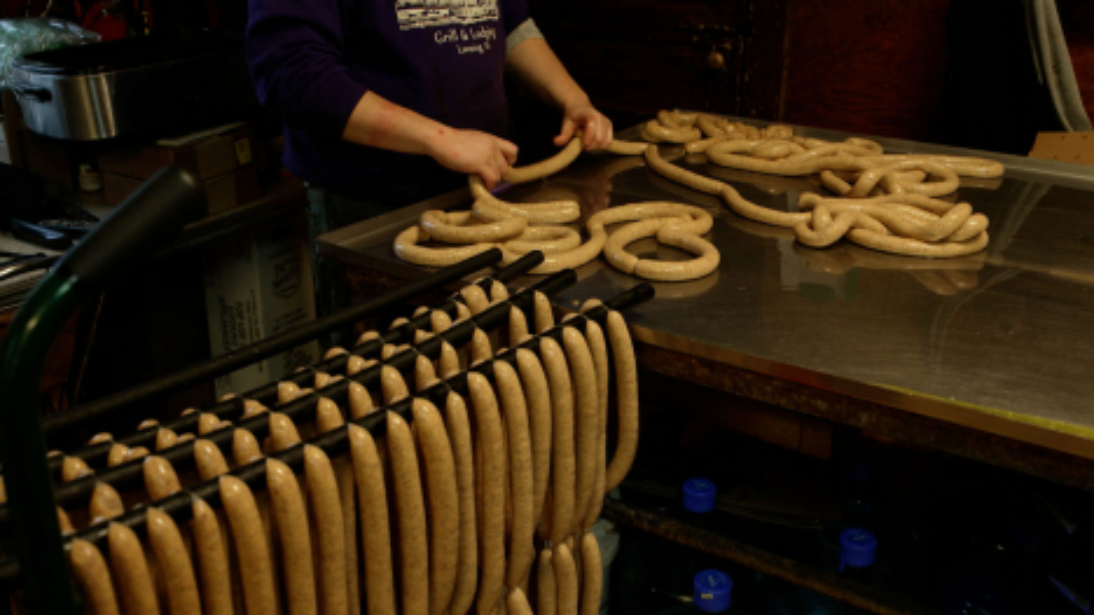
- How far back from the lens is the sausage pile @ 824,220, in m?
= 1.90
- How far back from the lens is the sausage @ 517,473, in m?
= 1.46
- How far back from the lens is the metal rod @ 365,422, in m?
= 1.33
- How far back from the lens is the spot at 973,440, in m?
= 1.50
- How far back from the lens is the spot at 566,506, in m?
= 1.53
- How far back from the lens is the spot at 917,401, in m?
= 1.51
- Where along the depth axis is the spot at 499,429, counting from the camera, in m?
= 1.42
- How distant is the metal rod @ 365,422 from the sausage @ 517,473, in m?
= 0.21
